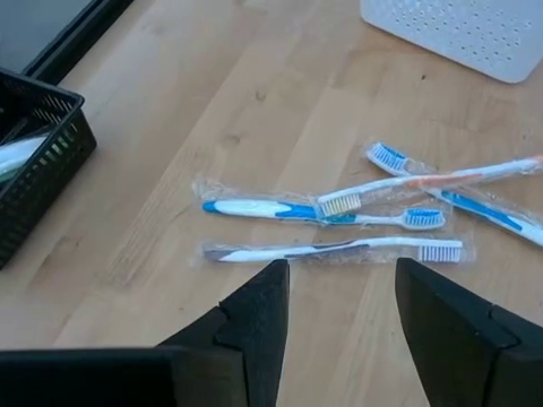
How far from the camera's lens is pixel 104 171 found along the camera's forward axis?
32.8 cm

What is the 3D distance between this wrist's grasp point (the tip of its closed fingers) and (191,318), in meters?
0.181

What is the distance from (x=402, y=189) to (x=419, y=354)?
0.691 ft

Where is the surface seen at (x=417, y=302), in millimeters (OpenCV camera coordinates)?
(35, 24, 85)

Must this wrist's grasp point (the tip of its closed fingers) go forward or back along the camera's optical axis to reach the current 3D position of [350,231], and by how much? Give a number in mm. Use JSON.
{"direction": "forward", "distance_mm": 163}

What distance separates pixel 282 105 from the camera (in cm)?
33.3

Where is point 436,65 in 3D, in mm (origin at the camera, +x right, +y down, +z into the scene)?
(154, -130, 329)

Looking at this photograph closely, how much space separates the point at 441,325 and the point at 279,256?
19.8cm

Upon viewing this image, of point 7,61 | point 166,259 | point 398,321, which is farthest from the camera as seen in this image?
point 7,61

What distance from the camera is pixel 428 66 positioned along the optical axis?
330 millimetres

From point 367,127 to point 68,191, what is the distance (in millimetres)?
258

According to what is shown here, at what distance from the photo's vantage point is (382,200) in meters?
0.277

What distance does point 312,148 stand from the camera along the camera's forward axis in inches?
12.14

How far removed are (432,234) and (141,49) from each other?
13.25 inches

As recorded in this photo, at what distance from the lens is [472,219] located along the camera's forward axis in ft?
0.854

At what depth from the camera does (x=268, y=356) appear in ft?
0.254

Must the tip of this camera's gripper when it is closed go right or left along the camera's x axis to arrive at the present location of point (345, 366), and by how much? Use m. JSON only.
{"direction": "right", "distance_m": 0.027}

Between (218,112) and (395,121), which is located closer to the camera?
(395,121)

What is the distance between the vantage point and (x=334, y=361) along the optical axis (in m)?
0.234

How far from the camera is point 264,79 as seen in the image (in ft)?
1.149

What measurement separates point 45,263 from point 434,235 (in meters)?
0.296

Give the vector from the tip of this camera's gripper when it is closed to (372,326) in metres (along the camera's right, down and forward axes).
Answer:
(0.047, 0.062, 0.132)

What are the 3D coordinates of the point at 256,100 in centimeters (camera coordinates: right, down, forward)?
(-1.3, -9.5, 34.0)

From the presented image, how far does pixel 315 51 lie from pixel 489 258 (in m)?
0.246

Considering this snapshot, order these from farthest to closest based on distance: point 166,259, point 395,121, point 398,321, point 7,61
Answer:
point 7,61 > point 395,121 > point 166,259 > point 398,321

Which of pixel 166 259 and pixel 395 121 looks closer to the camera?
pixel 166 259

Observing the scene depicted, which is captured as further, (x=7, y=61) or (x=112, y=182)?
(x=7, y=61)
